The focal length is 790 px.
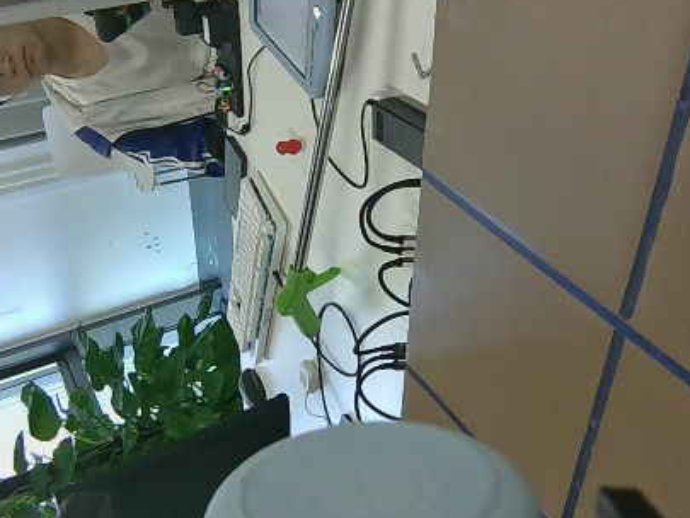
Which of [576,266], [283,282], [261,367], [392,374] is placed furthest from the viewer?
[261,367]

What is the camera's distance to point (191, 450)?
100.0cm

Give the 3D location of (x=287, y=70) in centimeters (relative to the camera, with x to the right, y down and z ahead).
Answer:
(-8.0, -26.0, 108.1)

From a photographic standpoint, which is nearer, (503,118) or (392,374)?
(503,118)

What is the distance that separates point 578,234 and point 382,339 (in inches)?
18.66

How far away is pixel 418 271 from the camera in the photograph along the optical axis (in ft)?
2.58

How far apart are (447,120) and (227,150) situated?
75.9 cm

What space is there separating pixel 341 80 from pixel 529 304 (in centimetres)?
42.4

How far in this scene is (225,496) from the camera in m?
0.14

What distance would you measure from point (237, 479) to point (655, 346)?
1.517 ft

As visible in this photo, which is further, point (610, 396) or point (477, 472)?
point (610, 396)

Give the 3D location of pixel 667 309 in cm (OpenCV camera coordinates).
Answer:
(20.6, 3.2, 52.5)

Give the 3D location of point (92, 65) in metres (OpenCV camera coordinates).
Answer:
(-0.465, -0.357, 1.422)

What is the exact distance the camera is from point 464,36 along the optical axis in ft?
2.02

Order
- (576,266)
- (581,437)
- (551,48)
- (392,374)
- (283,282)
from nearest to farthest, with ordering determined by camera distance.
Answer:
(551,48)
(576,266)
(581,437)
(392,374)
(283,282)

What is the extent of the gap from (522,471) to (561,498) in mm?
48

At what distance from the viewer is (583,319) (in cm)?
59.7

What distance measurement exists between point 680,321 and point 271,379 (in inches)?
43.47

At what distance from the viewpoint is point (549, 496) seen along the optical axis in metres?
0.71

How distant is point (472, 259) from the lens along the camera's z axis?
27.48 inches

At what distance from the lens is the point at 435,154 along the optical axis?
0.70 m

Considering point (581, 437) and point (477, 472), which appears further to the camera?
point (581, 437)

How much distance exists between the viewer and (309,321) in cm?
113.9
